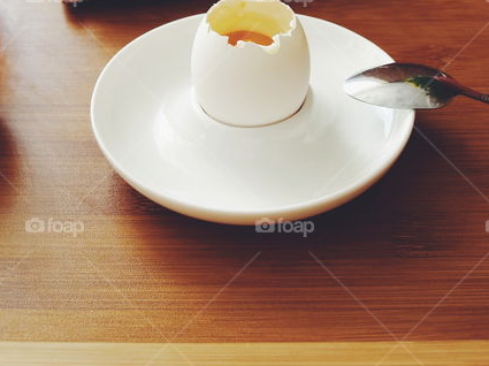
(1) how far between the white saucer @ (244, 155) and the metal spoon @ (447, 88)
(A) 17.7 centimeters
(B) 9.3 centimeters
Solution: B
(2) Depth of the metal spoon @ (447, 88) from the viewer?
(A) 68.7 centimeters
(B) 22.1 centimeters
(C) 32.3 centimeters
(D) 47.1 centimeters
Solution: D
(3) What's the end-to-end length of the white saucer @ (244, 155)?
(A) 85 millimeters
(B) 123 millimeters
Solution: B
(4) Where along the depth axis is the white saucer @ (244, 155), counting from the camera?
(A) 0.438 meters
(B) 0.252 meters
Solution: A
